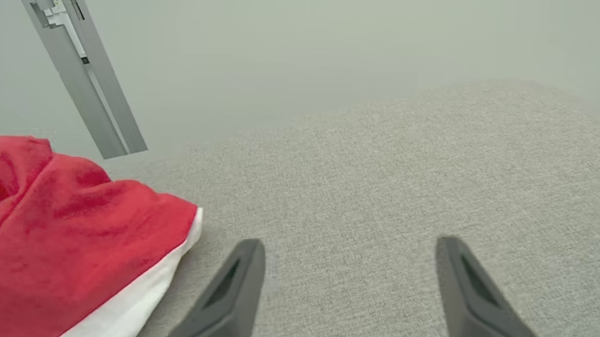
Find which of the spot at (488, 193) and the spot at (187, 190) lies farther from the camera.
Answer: the spot at (187, 190)
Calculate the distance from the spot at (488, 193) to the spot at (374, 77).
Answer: roughly 520 mm
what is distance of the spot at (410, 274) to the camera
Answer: roughly 230 mm
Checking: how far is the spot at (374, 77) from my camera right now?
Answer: roughly 772 mm
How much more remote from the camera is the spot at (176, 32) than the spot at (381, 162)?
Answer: roughly 361 mm
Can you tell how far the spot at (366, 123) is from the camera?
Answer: roughly 418 mm
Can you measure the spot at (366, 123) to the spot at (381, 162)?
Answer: roughly 88 mm
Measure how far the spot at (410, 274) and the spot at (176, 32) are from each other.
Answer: roughly 595 mm
